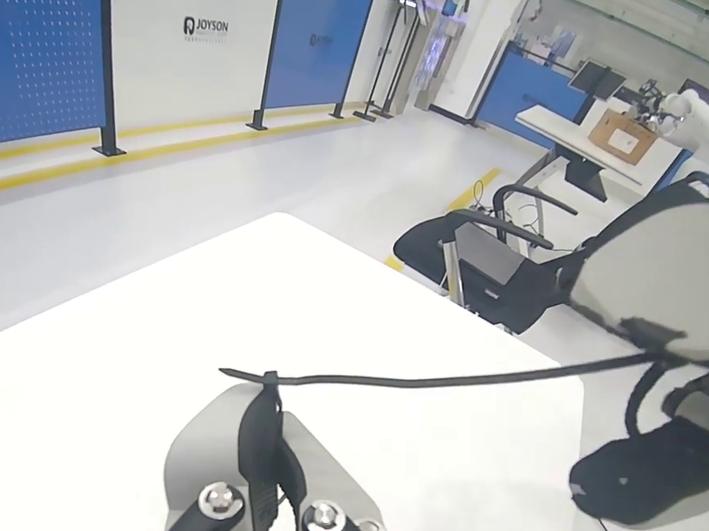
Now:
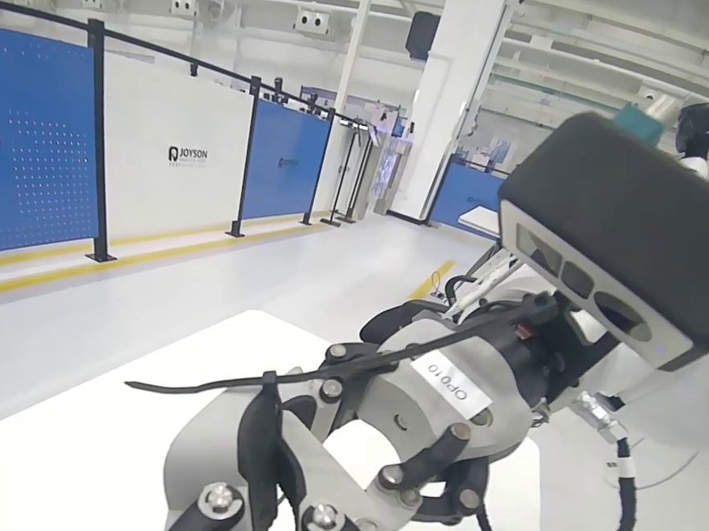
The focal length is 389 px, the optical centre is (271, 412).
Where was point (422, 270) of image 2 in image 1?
[465, 178]
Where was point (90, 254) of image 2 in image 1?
[97, 147]
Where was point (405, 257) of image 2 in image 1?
[446, 161]
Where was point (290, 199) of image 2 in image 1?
[320, 85]
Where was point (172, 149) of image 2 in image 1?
[188, 20]
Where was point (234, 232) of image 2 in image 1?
[256, 124]
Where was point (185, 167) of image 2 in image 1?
[203, 42]
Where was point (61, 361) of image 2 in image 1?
[71, 269]
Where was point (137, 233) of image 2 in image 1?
[148, 122]
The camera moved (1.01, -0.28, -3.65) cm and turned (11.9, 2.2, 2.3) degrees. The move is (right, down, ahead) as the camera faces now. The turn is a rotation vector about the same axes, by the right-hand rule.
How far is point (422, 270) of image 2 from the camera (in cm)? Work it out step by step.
Match in image 1: (465, 178)
Lens distortion: too large to triangulate
Depth by eye ≈ 370.3 cm
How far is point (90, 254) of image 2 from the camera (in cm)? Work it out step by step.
Match in image 1: (97, 147)
Lens distortion: too large to triangulate
Depth by eye ≈ 231.5 cm
